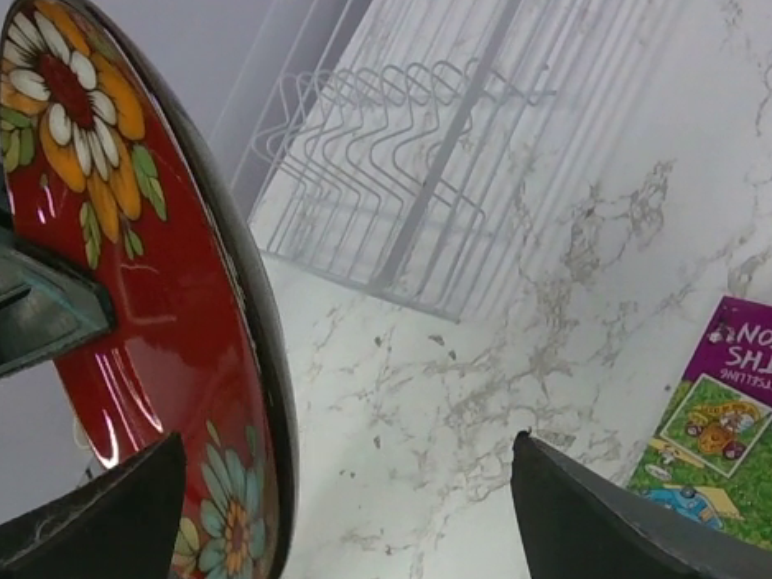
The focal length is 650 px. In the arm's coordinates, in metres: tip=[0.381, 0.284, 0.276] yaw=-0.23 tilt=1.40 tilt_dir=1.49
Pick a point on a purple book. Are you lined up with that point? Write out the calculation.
Purple book: pixel (762, 451)
Where the gripper would land, going straight down: (347, 451)
Offset right in the image: about 0.050 m
Offset up in the image: about 0.048 m
Image right, in the arm's axes = (cos(yaw), sin(yaw)) = (cos(-0.23), sin(-0.23)) = (0.974, -0.228)
Image up, in the arm's axes = (-sin(yaw), cos(yaw)) = (0.228, 0.974)
Move = offset right * image right + offset up * image up = 0.050 * (0.974, -0.228) + 0.048 * (0.228, 0.974) = (0.060, 0.035) m
Goal = tip + move = (0.381, 0.284) + (0.060, 0.035) = (0.441, 0.319) m
Length of the move = sqrt(0.060^2 + 0.035^2) = 0.069 m
Lined up (within 0.02 m)? 0.069 >= 0.02, so no
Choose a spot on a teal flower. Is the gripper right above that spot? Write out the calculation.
Teal flower: pixel (232, 517)
Where the gripper would land, going straight down: (347, 451)
Offset right in the image: about -0.038 m
Offset up in the image: about -0.010 m
Image right, in the arm's axes = (cos(yaw), sin(yaw)) = (cos(-0.23), sin(-0.23)) = (0.974, -0.228)
Image up, in the arm's axes = (-sin(yaw), cos(yaw)) = (0.228, 0.974)
Move = offset right * image right + offset up * image up = -0.038 * (0.974, -0.228) + (-0.010) * (0.228, 0.974) = (-0.039, -0.001) m
Goal = tip + move = (0.381, 0.284) + (-0.039, -0.001) = (0.342, 0.283) m
Length of the move = sqrt((-0.039)^2 + (-0.001)^2) = 0.039 m
Lined up (within 0.02 m)? 0.039 >= 0.02, so no
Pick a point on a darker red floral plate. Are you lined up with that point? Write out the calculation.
Darker red floral plate: pixel (116, 186)
Where the gripper would land, going straight down: (347, 451)
Offset right in the image: about -0.035 m
Offset up in the image: about 0.068 m
Image right, in the arm's axes = (cos(yaw), sin(yaw)) = (cos(-0.23), sin(-0.23)) = (0.974, -0.228)
Image up, in the arm's axes = (-sin(yaw), cos(yaw)) = (0.228, 0.974)
Move = offset right * image right + offset up * image up = -0.035 * (0.974, -0.228) + 0.068 * (0.228, 0.974) = (-0.019, 0.074) m
Goal = tip + move = (0.381, 0.284) + (-0.019, 0.074) = (0.362, 0.358) m
Length of the move = sqrt((-0.019)^2 + 0.074^2) = 0.076 m
Lined up (within 0.02 m)? 0.076 >= 0.02, so no
